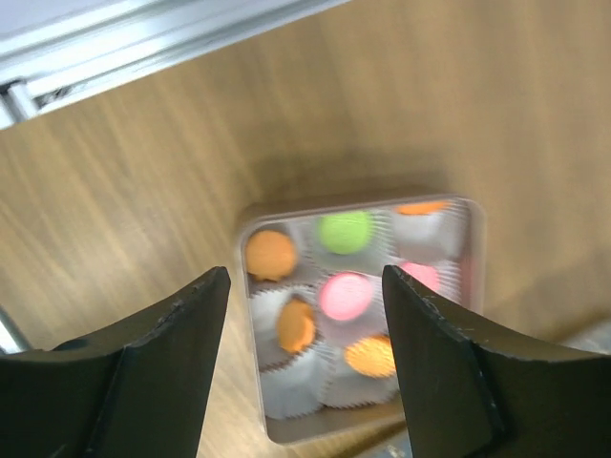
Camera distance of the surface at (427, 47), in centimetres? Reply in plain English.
Looking through the camera, the surface at (427, 47) is about 29.7 centimeters away.
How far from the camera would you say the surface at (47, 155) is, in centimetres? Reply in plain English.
From the viewpoint of this photo, the surface at (47, 155) is 25.5 centimeters away.
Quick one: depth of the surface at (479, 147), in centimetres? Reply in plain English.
The surface at (479, 147) sits 32.8 centimeters from the camera.
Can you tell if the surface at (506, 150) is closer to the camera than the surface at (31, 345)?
no
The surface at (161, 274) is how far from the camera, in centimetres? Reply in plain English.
Seen from the camera, the surface at (161, 274) lies at a depth of 29.1 centimeters.
